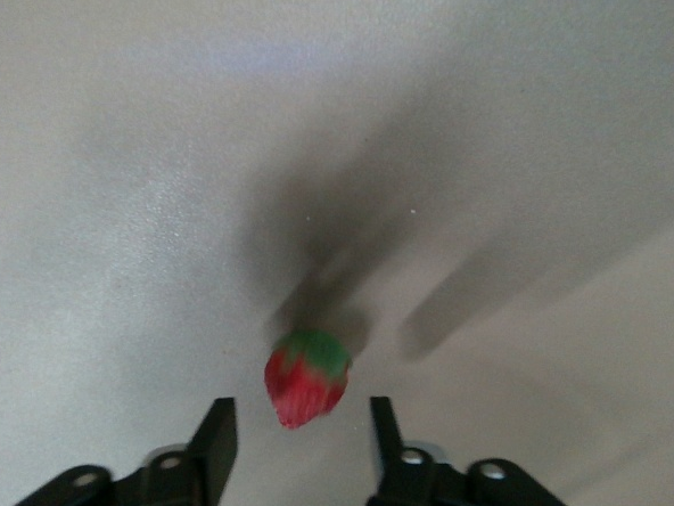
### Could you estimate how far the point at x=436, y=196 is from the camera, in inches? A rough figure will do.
Roughly 6 inches.

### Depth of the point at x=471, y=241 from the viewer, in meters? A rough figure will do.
Roughly 0.17 meters.

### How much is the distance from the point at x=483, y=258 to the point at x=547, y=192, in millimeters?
Roughly 33 millimeters.

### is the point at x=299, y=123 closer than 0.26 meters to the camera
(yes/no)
Yes.

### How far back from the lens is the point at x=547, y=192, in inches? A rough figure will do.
Roughly 6 inches.

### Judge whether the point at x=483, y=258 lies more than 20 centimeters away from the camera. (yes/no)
No.

